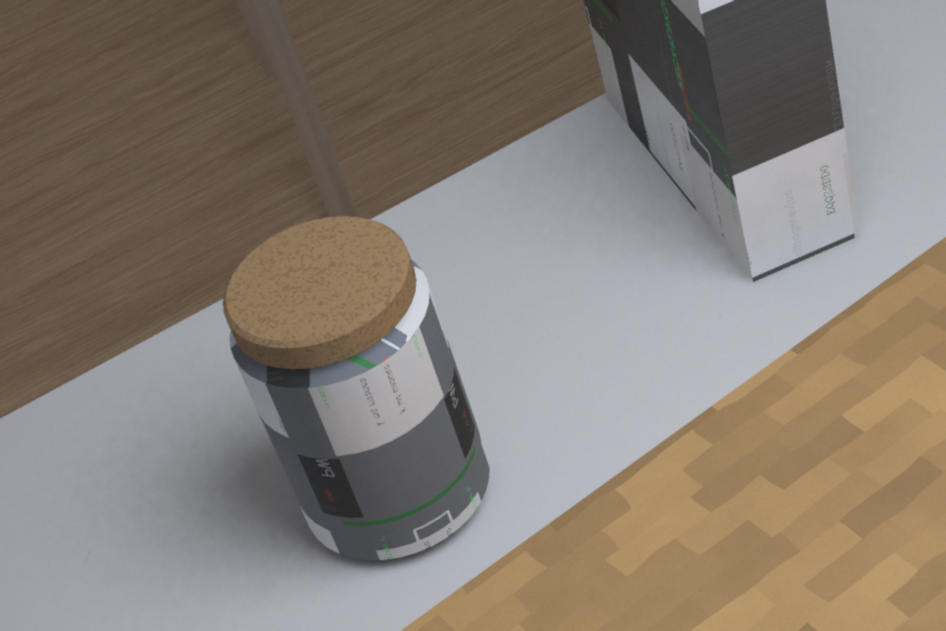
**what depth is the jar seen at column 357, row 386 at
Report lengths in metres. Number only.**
0.728

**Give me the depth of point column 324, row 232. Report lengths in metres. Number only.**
0.762

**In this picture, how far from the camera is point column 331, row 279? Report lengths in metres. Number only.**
0.739

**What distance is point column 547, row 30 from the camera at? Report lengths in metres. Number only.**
2.238

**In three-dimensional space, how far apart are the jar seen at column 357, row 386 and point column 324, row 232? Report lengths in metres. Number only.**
0.071

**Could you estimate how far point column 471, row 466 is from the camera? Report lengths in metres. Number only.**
0.791

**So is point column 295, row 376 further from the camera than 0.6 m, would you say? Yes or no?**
Yes

